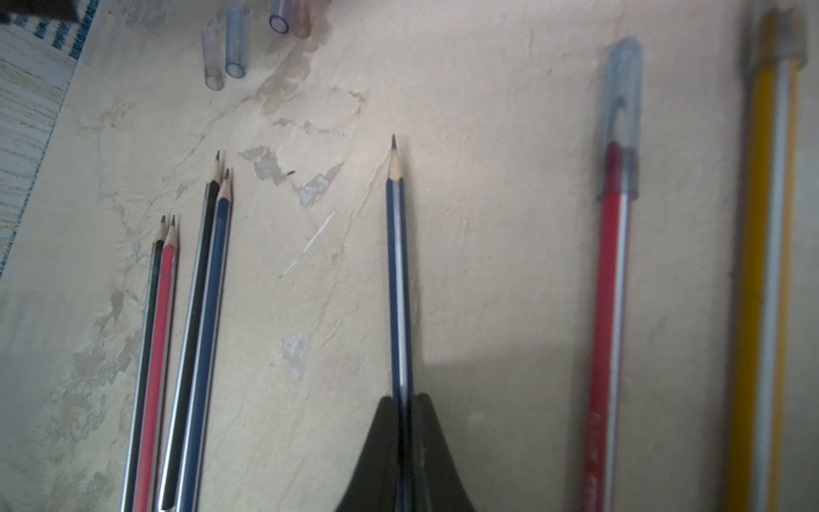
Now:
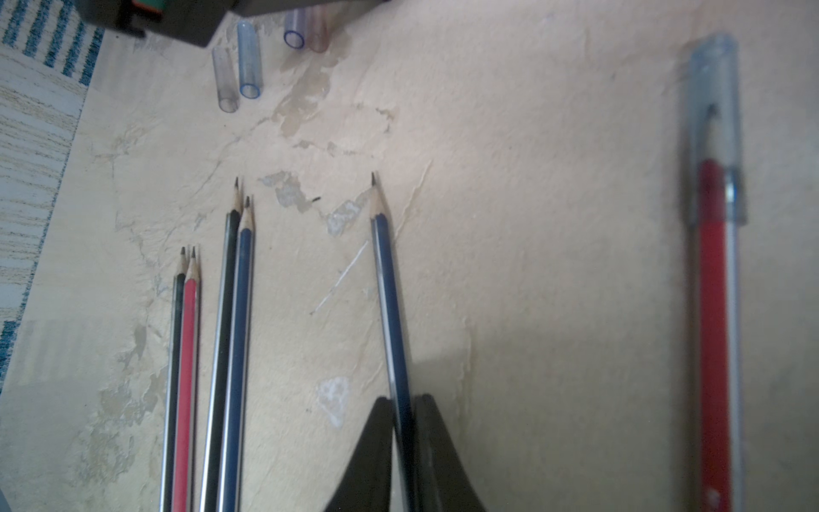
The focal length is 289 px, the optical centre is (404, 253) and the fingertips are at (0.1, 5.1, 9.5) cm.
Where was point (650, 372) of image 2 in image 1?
[560, 324]
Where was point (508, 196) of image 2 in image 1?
[457, 173]
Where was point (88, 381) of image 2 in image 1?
[63, 344]
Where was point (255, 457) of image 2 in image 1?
[221, 409]
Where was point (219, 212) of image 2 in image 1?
[200, 183]
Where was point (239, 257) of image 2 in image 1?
[216, 225]
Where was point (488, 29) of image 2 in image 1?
[450, 25]
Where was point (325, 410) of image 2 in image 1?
[287, 364]
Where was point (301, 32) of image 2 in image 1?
[286, 18]
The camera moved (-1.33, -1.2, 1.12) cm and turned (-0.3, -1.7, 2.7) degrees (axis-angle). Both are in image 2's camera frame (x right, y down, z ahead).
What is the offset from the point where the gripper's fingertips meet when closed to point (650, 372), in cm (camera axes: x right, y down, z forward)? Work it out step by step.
In image 1: (560, 324)
Lens distortion: small
With the camera's turn undone = (560, 324) rotated by (0.3, 1.7, -2.7) degrees = (574, 316)
Shift in x = 574 − 650 = -76 px
Pixels from centre = 574 − 404 = 170 px
Depth = (focal length × move right − pixels from centre × move ahead) ÷ shift = (289 × (-1.33) − 170 × 1.12) ÷ (-76) = (-384.37 − 190.4) ÷ (-76) = -574.77 ÷ (-76) = 7.6 cm
Right of the camera ≈ 6.5 cm
Down from the camera ≈ 2.9 cm
From the fingertips = (right, down, depth) − fingertips = (6.5, 2.9, 7.6) − (0.1, 5.1, 9.5) = (6.4, -2.2, -1.9) cm
Is that point where the fingertips would close? no
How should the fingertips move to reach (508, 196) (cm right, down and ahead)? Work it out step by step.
In image 1: (457, 173)
Lens distortion: small
With the camera's turn undone = (457, 173) rotated by (0.3, 1.7, -2.7) degrees = (462, 168)
Shift in x = 462 − 508 = -46 px
Pixels from centre = 462 − 404 = 58 px
Depth = (focal length × move right − pixels from centre × move ahead) ÷ shift = (289 × (-1.33) − 58 × 1.12) ÷ (-46) = (-384.37 − 64.96) ÷ (-46) = -449.33 ÷ (-46) = 9.8 cm
Right of the camera = (x − centre x) × depth ÷ focal length = (508 − 404) × 9.8 ÷ 289 = 3.5 cm
Down from the camera = (y − centre y) × depth ÷ focal length = (196 − 253) × 9.8 ÷ 289 = -1.9 cm
From the fingertips = (right, down, depth) − fingertips = (3.5, -1.9, 9.8) − (0.1, 5.1, 9.5) = (3.4, -7.0, 0.3) cm
Is that point where the fingertips would close? no
